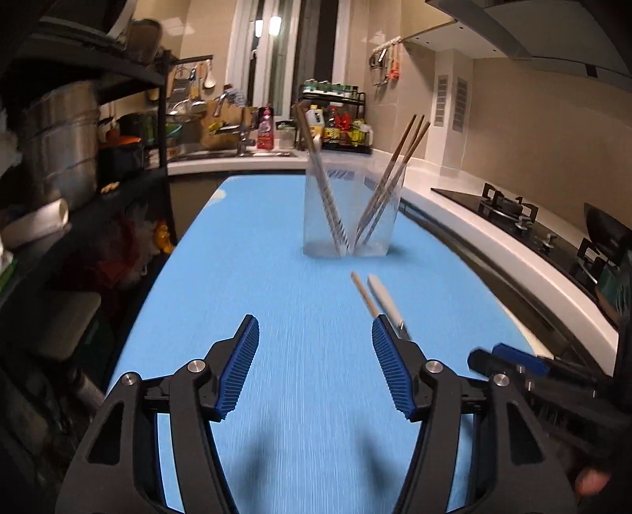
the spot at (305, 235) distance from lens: 14.4 inches
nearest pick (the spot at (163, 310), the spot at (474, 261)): the spot at (163, 310)
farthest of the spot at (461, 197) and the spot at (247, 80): the spot at (247, 80)
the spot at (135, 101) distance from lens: 34.8 inches
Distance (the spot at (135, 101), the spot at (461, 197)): 66.1 inches
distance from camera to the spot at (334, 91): 47.0 inches
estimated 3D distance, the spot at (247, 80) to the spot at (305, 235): 58.3 inches
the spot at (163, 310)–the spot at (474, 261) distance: 22.5 inches
